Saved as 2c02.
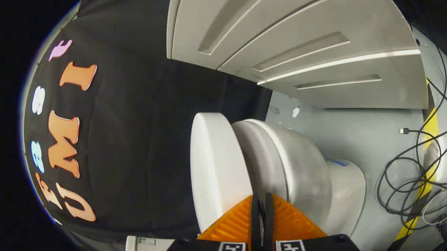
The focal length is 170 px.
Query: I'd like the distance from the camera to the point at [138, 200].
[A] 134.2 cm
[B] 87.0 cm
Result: B
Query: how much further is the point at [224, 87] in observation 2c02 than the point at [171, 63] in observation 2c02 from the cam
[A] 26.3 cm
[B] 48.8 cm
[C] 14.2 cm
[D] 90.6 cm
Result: C
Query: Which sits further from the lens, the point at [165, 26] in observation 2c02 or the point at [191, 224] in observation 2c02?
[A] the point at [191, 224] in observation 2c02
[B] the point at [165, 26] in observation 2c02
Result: A
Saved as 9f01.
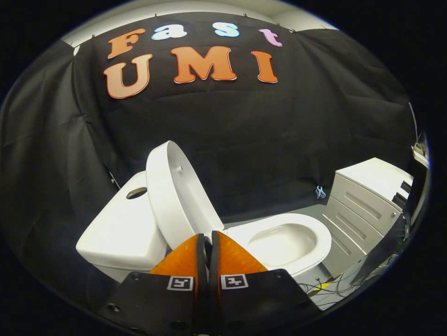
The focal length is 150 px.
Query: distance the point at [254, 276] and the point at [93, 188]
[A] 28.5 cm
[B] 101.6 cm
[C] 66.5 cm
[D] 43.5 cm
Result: B
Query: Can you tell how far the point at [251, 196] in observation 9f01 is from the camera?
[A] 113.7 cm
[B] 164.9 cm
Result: A
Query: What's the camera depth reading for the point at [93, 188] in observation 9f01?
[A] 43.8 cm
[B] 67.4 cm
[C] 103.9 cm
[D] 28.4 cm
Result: B
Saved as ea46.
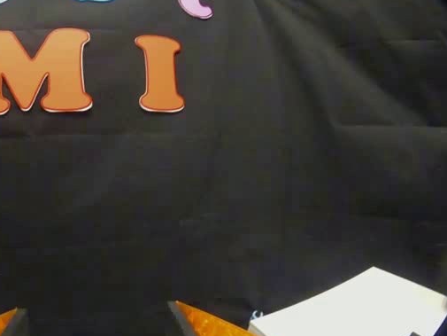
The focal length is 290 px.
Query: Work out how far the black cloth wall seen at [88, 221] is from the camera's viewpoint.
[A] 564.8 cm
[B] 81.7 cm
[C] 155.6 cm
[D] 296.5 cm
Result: B
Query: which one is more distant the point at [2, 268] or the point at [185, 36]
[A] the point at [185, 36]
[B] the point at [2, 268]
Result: A
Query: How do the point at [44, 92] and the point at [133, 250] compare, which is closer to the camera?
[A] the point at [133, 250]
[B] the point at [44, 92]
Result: B
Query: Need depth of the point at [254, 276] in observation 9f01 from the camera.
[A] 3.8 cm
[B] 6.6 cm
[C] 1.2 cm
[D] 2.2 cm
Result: B
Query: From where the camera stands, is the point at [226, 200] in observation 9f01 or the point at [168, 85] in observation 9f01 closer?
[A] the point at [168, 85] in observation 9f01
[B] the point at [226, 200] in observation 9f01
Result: A
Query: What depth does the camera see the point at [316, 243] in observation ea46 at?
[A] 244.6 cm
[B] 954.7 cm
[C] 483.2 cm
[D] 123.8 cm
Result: D
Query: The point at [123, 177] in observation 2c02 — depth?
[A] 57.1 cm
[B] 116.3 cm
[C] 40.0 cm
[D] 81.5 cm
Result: D
